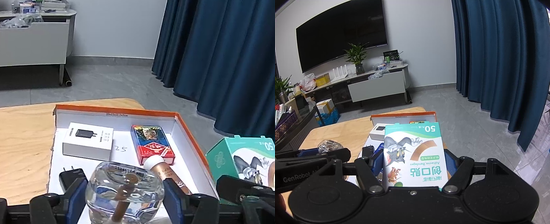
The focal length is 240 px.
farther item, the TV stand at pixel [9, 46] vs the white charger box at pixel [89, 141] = TV stand
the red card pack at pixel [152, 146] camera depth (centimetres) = 39.8
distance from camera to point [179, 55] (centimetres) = 162.5
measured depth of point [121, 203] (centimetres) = 12.1
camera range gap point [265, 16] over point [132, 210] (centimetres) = 85.4
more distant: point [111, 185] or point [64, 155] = point [64, 155]
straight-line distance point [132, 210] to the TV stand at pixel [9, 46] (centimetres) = 124.3
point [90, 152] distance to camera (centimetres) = 36.5
